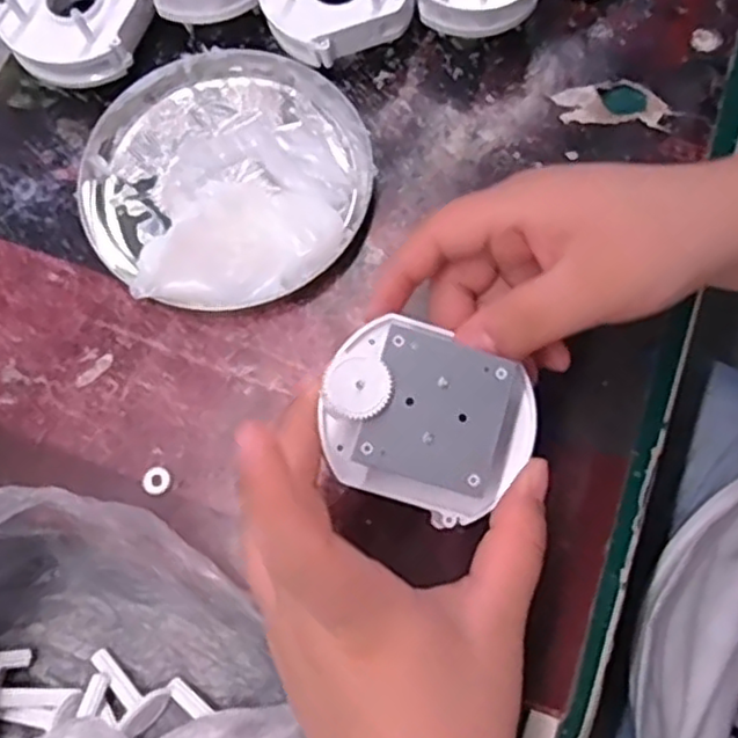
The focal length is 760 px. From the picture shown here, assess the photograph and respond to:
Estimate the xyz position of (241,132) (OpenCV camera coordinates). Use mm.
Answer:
(-60, -112, 357)

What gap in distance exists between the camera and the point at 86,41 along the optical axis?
1.130 feet

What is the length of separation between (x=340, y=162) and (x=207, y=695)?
228mm

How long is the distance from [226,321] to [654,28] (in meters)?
0.254

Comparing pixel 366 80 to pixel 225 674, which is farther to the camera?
pixel 366 80

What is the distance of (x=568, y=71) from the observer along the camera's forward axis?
360 millimetres

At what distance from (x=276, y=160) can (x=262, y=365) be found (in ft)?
0.315

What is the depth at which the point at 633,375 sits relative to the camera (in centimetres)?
31.7

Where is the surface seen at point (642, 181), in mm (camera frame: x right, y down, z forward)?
(93, -64, 250)

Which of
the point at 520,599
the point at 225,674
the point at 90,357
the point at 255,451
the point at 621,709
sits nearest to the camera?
the point at 255,451

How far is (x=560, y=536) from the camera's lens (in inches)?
11.93

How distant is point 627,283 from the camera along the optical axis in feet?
0.800

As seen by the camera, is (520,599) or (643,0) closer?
(520,599)

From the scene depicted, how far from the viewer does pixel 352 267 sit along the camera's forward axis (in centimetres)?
33.8

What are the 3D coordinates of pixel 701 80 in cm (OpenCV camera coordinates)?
(16.2, -14.1, 35.4)

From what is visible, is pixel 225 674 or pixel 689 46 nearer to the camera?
pixel 225 674

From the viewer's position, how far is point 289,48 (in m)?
0.351

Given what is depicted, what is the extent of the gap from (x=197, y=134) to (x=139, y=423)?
0.456 ft

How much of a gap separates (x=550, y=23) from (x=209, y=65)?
17.2 cm

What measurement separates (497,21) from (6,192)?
24.3 cm

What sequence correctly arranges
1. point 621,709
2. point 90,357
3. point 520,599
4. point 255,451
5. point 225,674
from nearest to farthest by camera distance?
point 255,451, point 520,599, point 225,674, point 90,357, point 621,709

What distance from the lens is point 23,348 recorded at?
33.5cm

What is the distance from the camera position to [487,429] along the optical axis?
0.236 meters
